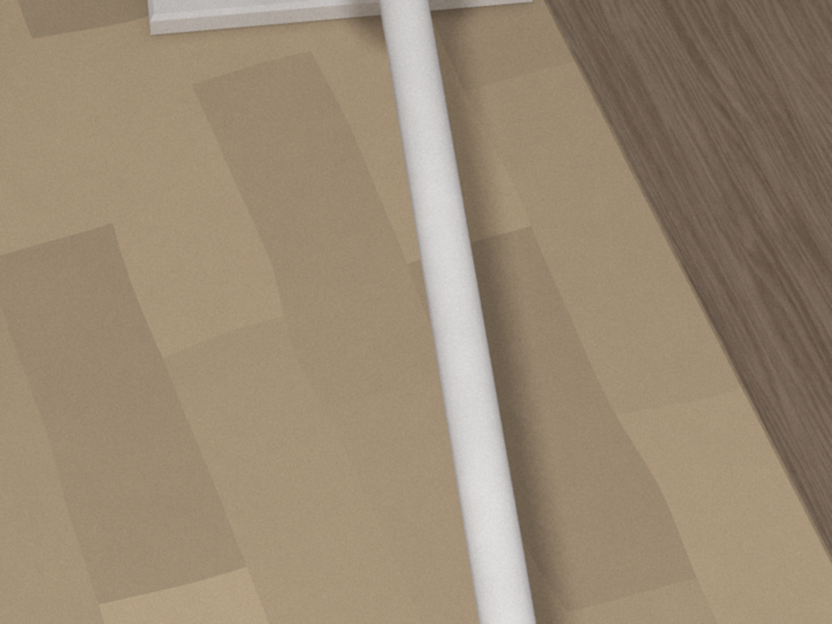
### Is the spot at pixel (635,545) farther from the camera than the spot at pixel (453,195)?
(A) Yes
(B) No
A

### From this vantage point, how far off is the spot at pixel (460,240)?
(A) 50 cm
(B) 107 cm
B

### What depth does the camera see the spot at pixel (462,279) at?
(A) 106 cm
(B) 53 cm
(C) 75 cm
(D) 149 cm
A

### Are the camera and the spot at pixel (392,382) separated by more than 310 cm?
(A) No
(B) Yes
A

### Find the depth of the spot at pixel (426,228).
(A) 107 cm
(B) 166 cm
A

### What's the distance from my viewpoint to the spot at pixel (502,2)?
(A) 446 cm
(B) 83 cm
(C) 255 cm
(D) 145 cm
D

